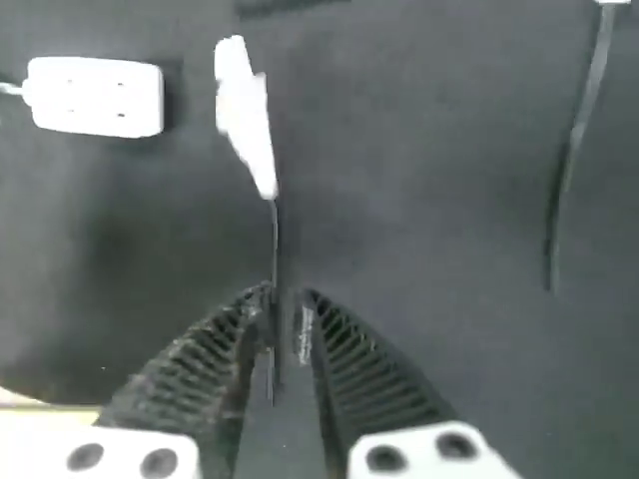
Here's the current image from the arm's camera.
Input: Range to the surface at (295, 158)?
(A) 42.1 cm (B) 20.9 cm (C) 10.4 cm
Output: B
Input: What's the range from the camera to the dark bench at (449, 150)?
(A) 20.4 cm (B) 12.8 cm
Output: A
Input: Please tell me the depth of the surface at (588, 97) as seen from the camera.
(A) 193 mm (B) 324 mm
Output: A
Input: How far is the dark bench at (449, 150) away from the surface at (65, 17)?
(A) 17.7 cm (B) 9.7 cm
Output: A
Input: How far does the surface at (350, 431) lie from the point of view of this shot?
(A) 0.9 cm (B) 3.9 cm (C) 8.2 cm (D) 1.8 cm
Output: C
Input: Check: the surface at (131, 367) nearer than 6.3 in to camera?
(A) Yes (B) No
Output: B
